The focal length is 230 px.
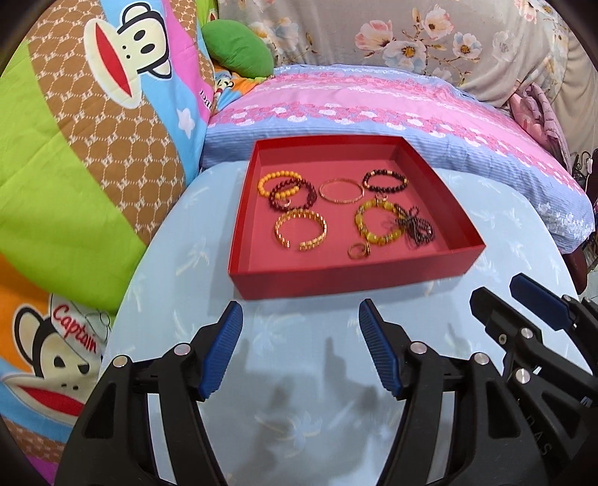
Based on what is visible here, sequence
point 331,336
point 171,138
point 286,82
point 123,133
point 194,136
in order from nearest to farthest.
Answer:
point 331,336, point 123,133, point 171,138, point 194,136, point 286,82

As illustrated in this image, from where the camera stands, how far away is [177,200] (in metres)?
0.334

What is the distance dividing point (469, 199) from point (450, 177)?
0.196 ft

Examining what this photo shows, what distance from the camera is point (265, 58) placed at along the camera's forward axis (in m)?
0.677

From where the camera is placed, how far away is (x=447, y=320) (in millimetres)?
178

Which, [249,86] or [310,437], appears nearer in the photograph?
[310,437]

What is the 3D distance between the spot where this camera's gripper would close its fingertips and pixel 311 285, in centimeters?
6.1

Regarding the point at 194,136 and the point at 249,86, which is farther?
the point at 249,86

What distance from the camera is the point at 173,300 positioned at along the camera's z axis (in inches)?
8.31

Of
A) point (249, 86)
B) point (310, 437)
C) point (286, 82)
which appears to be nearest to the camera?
point (310, 437)

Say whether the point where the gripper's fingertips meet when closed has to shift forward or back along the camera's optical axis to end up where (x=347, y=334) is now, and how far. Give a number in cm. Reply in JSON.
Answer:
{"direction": "forward", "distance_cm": 5.3}

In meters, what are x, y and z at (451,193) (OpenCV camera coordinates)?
(0.178, -0.058, 0.222)

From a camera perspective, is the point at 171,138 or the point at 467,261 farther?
the point at 171,138

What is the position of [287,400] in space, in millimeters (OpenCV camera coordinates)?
(-9, 124, 150)

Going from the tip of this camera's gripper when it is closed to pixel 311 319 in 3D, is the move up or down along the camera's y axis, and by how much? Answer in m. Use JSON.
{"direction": "down", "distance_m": 0.033}

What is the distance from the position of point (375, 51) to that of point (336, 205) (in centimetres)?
101.9

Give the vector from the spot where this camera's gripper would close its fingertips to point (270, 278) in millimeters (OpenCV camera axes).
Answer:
(-22, -6, 49)

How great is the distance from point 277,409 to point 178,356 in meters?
0.122

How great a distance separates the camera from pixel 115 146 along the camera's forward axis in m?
0.204

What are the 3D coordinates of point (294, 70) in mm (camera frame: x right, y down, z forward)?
(-21, -763, 807)

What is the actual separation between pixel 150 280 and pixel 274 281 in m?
0.162

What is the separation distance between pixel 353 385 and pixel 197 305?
0.534ft

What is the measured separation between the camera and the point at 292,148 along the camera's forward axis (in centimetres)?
34.0

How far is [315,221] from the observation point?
0.271 meters

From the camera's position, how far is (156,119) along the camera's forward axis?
260 mm

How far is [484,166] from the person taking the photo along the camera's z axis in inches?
13.50

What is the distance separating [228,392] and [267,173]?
0.301 meters
